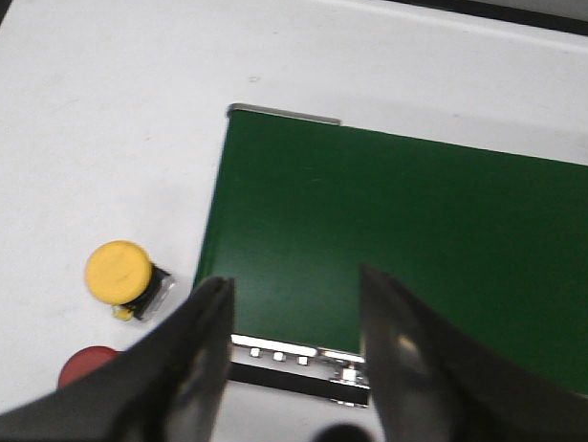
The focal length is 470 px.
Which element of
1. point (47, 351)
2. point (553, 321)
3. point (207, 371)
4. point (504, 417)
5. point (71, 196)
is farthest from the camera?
point (71, 196)

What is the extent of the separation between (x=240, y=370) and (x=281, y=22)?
314mm

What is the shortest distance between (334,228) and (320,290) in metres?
0.041

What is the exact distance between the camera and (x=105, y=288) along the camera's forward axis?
27.7 centimetres

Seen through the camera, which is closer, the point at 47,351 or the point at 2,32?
the point at 47,351

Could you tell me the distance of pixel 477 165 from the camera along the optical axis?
0.321 m

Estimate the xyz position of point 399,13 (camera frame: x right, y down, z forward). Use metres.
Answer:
(0.101, -0.199, 0.444)

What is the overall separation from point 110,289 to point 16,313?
115 mm

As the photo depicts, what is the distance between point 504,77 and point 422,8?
10.3 cm

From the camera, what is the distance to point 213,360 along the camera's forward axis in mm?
101

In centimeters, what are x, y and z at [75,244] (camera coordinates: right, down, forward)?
(-16.6, 1.8, 36.0)

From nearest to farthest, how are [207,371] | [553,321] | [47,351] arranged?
[207,371]
[553,321]
[47,351]

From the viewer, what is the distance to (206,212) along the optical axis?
372 mm

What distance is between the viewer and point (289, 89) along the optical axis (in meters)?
0.410

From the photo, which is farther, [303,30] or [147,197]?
[303,30]

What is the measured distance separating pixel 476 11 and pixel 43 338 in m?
0.466

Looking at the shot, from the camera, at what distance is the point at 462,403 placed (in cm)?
7.1

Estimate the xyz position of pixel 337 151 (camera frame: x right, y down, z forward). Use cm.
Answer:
(3.0, -4.7, 31.8)

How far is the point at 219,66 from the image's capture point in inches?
16.31

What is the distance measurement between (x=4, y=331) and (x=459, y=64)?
16.93 inches

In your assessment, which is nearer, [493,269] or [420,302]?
[420,302]

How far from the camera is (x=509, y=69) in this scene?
43.0 cm

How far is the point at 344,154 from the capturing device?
31.8 cm
